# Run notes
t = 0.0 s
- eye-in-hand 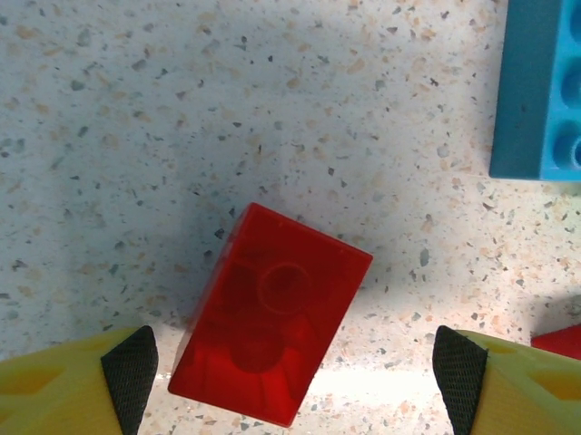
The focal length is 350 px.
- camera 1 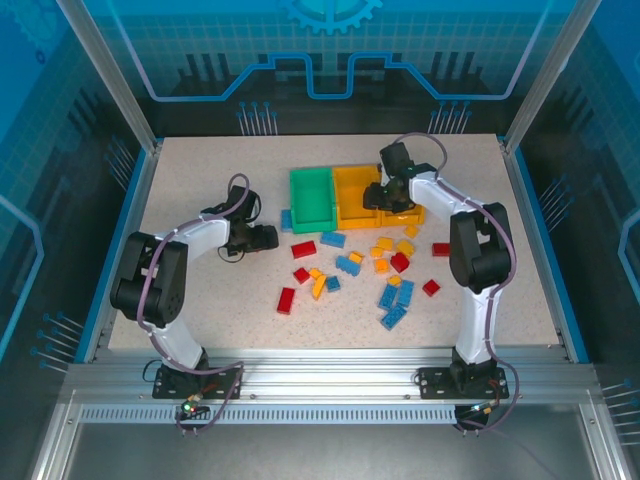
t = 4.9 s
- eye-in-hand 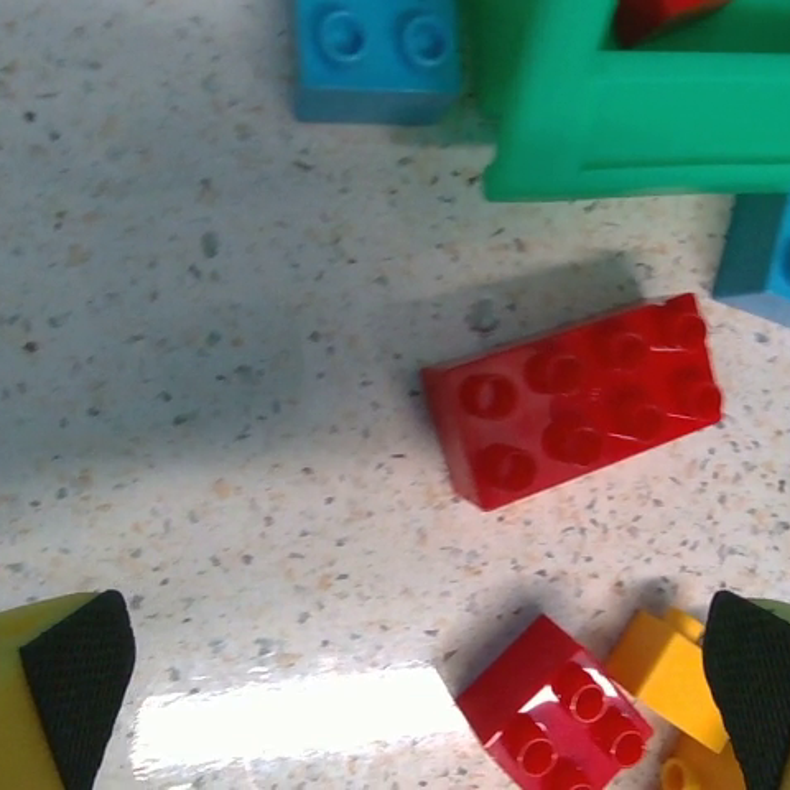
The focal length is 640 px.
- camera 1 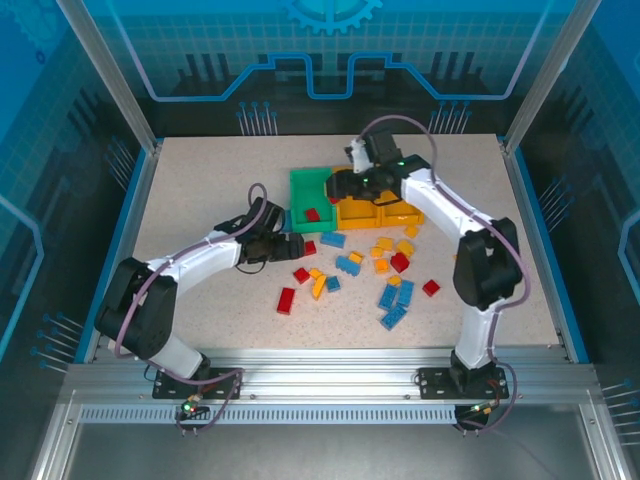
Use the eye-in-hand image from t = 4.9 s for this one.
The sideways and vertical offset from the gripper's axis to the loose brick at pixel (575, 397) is 0.034m to the right and 0.009m up.
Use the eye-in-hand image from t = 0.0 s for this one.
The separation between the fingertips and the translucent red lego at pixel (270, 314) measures 0.016m.
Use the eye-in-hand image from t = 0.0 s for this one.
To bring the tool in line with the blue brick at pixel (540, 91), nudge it right.
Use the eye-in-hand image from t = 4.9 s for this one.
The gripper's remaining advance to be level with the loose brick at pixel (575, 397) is 0.057m.
